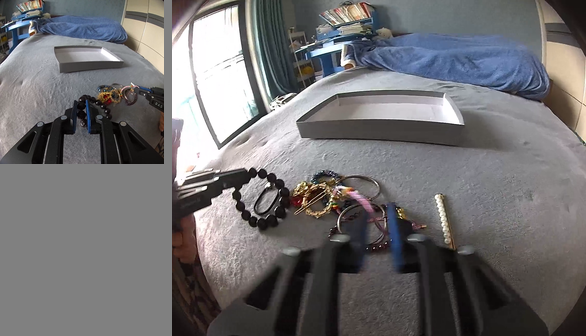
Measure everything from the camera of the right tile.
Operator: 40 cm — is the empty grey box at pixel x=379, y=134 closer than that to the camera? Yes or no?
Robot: Yes.
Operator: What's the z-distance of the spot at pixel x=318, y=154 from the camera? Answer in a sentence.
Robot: It's 24.4 cm away.
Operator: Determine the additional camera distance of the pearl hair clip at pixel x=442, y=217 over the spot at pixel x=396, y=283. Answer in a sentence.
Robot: The pearl hair clip at pixel x=442, y=217 is 3.9 cm farther back.
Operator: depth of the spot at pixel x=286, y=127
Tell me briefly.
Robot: Close to 35.4 cm.
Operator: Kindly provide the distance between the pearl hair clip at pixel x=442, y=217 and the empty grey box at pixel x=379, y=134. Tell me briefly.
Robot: Roughly 15.8 cm.
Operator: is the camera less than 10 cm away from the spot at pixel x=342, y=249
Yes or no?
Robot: Yes.
